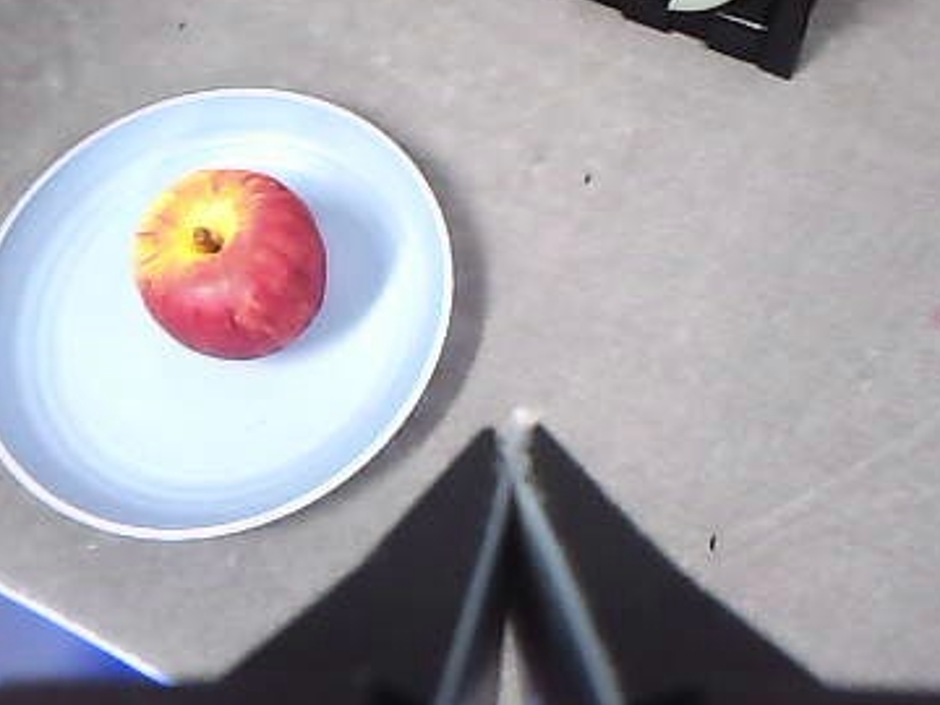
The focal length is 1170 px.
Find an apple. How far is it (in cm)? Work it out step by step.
Location: (231, 257)
Edges: (137, 265), (325, 265)
Span in pixels = 325 - 137 = 188 px
True span ≈ 7.0 cm
Distance from the camera = focal length · true span / span in pixels = 1170 · 7.0 / 188 = 43.6 cm
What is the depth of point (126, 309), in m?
0.50
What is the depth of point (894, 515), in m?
0.44
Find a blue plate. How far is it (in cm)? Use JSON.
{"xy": [150, 439], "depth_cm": 47.1}
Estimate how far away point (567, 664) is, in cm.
9.2
